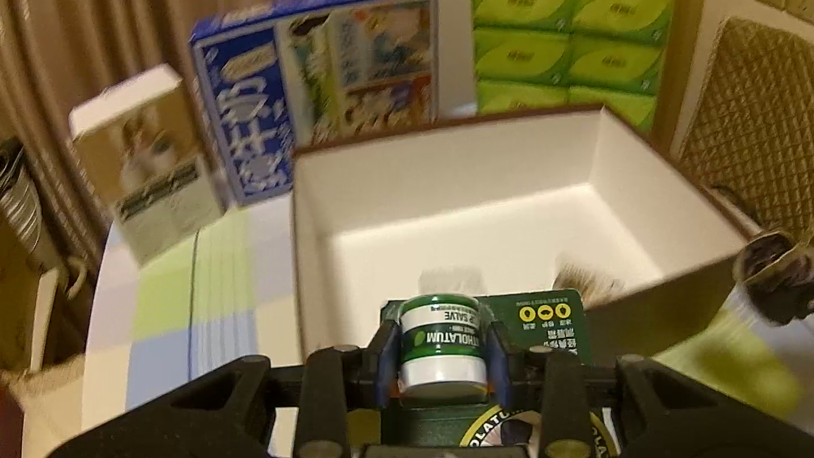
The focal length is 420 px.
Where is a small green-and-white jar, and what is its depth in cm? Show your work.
Pixel: (443, 365)
Edge pixels: (401, 347), (481, 347)
Size in the image = 481 - 401 = 80 px
Actual size ≈ 2.6 cm
Distance from the camera = focal length · actual size / size in the image = 420 · 2.6 / 80 = 13.7 cm
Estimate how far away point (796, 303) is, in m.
0.192
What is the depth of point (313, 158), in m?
0.383
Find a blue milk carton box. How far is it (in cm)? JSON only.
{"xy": [342, 62], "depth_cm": 43.9}
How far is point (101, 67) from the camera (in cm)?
90.0
